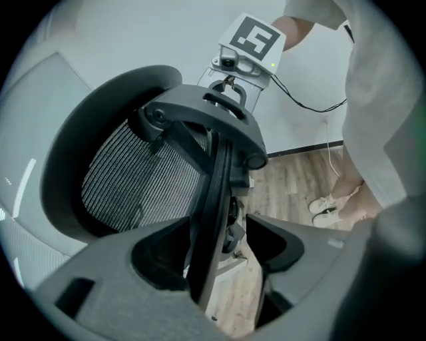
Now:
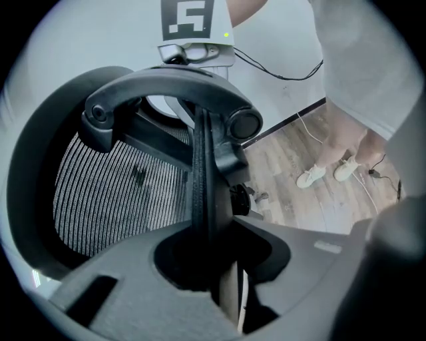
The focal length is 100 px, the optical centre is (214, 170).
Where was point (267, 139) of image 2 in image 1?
[291, 157]
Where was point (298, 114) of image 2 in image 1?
[328, 144]
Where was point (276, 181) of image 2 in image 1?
[289, 200]
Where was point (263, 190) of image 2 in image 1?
[274, 205]
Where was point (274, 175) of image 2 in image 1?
[289, 193]
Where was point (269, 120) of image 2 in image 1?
[300, 140]
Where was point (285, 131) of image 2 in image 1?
[309, 156]
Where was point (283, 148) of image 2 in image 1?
[303, 171]
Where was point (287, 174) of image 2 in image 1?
[301, 196]
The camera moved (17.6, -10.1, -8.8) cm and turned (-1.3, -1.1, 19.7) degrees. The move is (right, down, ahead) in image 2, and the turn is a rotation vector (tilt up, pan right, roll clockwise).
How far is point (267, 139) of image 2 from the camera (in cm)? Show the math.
In image 1: (291, 157)
Lens distortion: too large to triangulate
Estimated depth ≈ 103.6 cm
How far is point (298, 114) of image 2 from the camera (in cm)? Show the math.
In image 1: (328, 144)
Lens distortion: too large to triangulate
Estimated depth ≈ 76.2 cm
